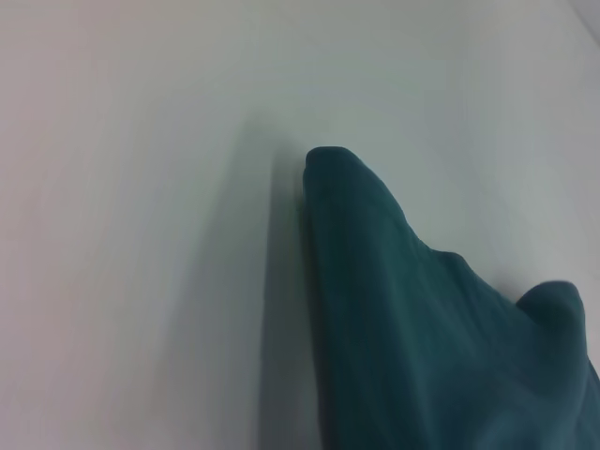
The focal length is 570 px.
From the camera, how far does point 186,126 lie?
0.246 meters

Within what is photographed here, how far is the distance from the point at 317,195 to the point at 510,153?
328 millimetres

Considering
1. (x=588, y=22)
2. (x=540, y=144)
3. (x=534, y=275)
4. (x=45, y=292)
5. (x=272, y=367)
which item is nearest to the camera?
(x=45, y=292)

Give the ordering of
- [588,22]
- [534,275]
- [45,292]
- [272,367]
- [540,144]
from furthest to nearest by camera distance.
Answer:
1. [588,22]
2. [540,144]
3. [534,275]
4. [272,367]
5. [45,292]

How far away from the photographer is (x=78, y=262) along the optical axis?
18.8 centimetres

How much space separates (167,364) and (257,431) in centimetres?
4.5

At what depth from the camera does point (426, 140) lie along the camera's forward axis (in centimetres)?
41.2

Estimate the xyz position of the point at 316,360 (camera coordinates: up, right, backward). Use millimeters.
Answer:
(-58, 10, -251)

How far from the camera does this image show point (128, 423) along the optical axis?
180 millimetres

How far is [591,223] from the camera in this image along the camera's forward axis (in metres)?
0.642

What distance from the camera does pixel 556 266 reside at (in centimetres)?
51.5

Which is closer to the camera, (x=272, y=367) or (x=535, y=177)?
(x=272, y=367)

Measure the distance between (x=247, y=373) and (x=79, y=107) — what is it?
118 mm

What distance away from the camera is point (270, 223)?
0.856 ft

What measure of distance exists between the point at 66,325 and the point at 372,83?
27.0cm

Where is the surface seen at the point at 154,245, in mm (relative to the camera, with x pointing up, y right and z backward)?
(-6, -52, -211)

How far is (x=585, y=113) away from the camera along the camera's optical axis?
806 millimetres

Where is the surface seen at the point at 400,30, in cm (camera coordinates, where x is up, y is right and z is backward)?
(15.4, 8.3, -44.6)

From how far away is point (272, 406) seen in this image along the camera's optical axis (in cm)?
22.4

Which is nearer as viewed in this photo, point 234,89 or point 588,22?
point 234,89

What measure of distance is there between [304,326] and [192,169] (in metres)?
0.084

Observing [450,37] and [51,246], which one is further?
[450,37]

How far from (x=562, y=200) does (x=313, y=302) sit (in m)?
0.430
